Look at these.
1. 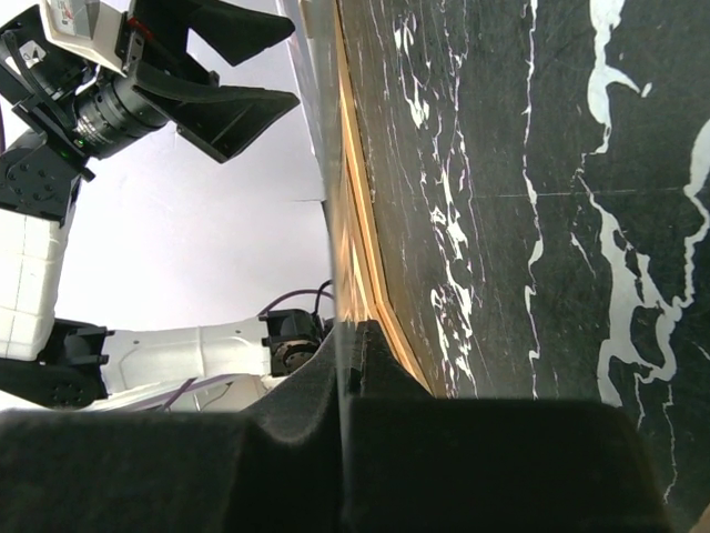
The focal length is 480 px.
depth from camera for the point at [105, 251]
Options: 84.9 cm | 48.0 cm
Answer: 84.9 cm
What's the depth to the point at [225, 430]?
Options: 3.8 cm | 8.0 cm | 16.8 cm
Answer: 3.8 cm
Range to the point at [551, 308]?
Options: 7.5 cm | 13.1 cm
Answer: 13.1 cm
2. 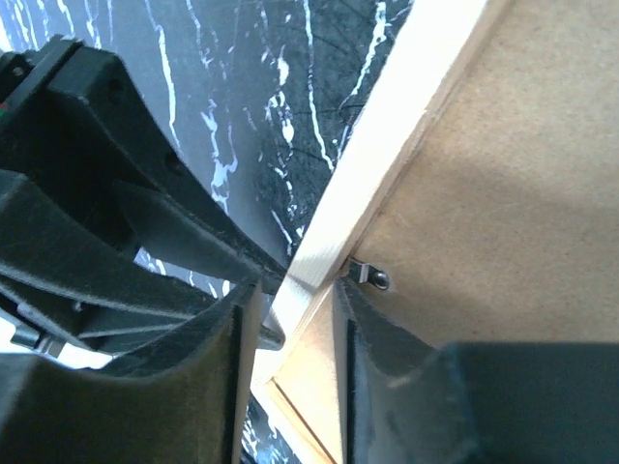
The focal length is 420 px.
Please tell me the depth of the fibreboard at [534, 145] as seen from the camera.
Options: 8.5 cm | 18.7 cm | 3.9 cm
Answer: 8.5 cm
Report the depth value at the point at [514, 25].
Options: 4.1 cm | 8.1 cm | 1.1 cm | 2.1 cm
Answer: 8.1 cm
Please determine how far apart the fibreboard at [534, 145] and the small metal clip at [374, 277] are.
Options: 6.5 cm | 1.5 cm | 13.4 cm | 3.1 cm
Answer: 6.5 cm
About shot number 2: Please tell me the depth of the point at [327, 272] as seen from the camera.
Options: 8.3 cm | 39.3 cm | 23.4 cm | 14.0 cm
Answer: 14.0 cm
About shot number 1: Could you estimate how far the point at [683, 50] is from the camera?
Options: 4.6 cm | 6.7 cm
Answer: 6.7 cm
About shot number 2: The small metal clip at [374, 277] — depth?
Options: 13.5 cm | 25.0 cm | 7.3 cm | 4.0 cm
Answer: 13.5 cm
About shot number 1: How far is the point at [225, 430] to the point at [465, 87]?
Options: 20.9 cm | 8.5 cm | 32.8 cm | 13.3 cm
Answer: 13.3 cm
